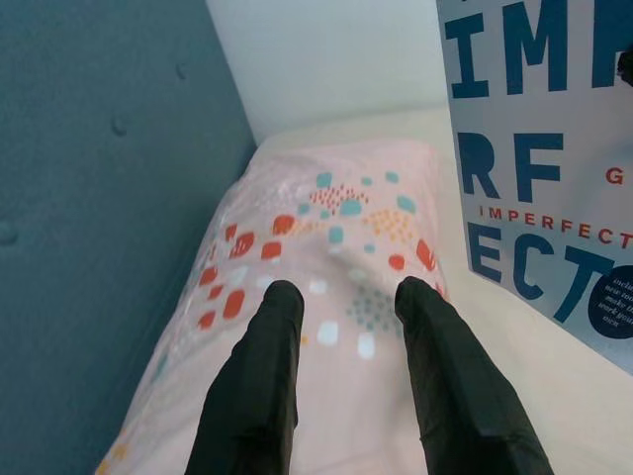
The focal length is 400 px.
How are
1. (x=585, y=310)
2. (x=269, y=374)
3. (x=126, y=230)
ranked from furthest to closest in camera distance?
1. (x=126, y=230)
2. (x=585, y=310)
3. (x=269, y=374)

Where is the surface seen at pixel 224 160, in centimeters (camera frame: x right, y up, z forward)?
(-18.6, 14.9, 79.5)

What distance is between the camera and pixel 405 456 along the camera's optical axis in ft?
0.938

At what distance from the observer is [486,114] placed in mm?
224

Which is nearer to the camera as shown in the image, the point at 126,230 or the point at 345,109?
the point at 126,230

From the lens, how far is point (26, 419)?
0.354 meters

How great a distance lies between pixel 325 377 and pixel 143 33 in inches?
20.85

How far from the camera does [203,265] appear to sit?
1.626ft

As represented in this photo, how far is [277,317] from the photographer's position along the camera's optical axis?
0.086m

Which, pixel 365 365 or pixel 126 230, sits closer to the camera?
pixel 365 365

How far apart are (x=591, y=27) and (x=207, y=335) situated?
1.193 ft

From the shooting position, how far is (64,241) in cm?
40.7

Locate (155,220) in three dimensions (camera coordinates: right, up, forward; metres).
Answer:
(-0.227, 0.023, 0.562)

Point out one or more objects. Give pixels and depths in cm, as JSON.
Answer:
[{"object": "book cover", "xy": [540, 169], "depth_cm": 20.8}, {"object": "pillow", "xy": [326, 256], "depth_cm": 42.1}]

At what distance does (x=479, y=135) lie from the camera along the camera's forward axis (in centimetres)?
23.6

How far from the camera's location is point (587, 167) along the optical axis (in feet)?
0.607

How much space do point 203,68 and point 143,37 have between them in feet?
0.610

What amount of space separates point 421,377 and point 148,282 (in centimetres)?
51.5
